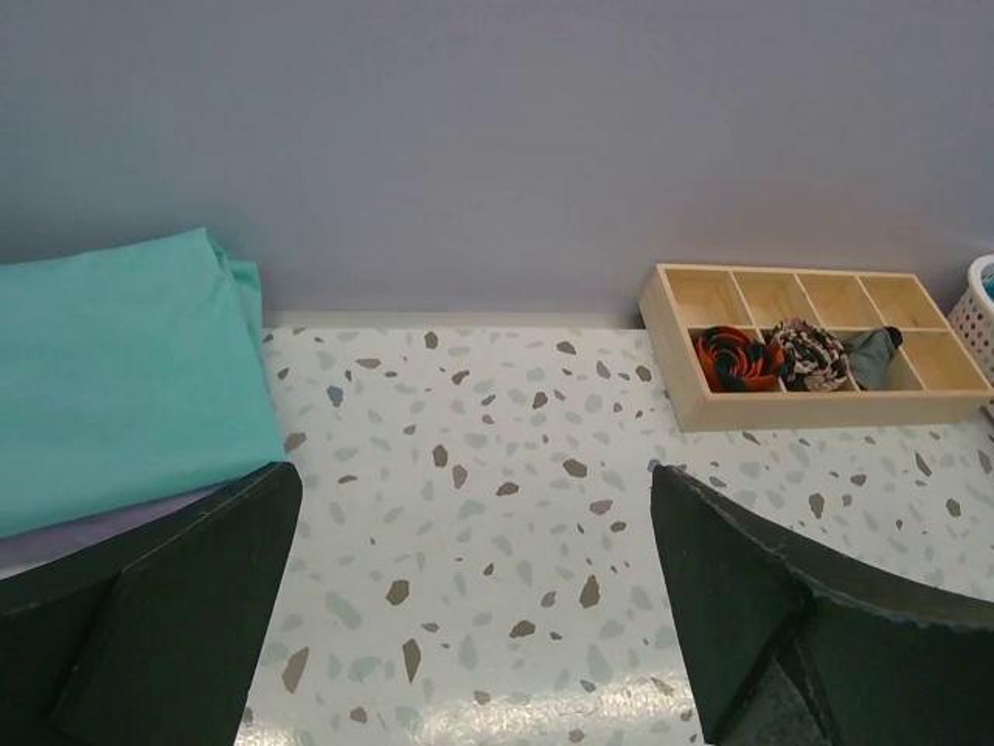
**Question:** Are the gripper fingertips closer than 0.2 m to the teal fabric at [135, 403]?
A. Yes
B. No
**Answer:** B

